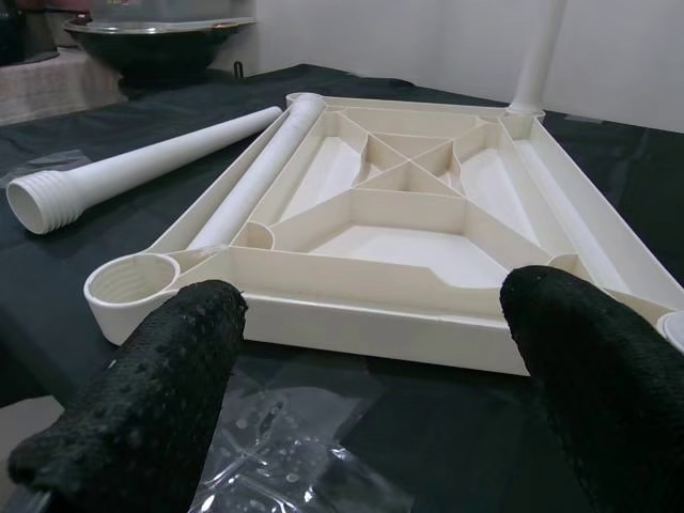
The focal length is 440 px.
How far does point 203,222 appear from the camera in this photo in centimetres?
32.1

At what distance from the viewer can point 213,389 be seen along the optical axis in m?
0.078

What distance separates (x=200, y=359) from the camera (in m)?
0.073

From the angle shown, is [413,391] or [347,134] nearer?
[413,391]

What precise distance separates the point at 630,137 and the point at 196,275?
2.268 ft

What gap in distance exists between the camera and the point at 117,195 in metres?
0.400

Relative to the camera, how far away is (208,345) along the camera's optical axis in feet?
0.252

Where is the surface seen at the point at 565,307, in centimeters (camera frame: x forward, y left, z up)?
(7.9, -4.1, -0.8)

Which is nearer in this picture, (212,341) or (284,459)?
(212,341)

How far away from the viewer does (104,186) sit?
0.379m

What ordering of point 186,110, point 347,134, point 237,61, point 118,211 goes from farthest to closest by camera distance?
1. point 237,61
2. point 186,110
3. point 347,134
4. point 118,211

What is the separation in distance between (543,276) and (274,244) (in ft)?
0.717

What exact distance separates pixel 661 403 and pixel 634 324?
0.59 inches

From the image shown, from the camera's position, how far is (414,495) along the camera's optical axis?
7.45 inches

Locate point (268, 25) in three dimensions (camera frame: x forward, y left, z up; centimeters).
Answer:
(104.8, 19.1, 59.5)

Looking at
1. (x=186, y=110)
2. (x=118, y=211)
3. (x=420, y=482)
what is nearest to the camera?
(x=420, y=482)

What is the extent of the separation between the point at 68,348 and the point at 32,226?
0.151 m

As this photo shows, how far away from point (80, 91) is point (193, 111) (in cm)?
54.7

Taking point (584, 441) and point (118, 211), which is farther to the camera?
point (118, 211)

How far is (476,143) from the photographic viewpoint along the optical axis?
0.490 meters

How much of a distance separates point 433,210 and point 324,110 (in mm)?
260

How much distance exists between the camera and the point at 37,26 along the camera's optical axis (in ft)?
3.247

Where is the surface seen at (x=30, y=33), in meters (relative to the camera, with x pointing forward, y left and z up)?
(0.976, 0.729, 0.537)
